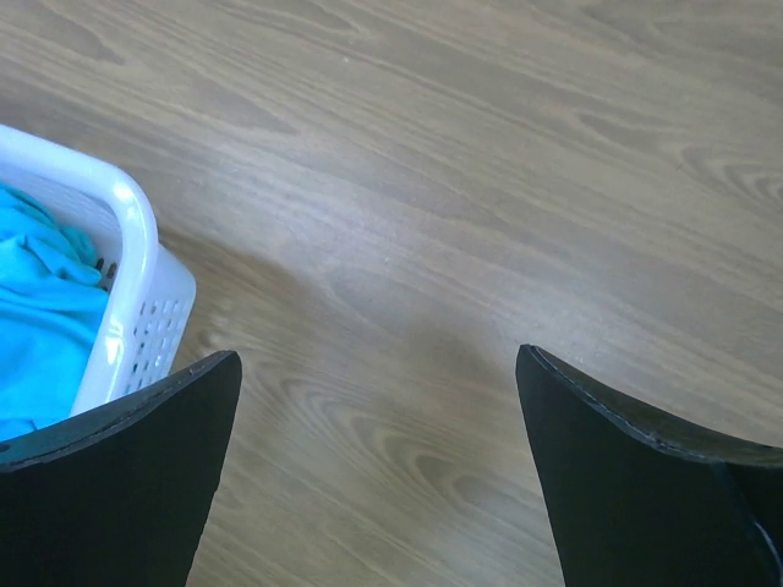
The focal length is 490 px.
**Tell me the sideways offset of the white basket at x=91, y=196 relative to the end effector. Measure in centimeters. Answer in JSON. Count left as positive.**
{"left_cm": 11.9}

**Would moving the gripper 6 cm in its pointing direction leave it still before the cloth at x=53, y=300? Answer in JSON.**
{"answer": true}

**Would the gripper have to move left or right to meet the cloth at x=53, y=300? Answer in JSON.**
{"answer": "left"}

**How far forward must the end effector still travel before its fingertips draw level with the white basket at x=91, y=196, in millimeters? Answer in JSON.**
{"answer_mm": 78}

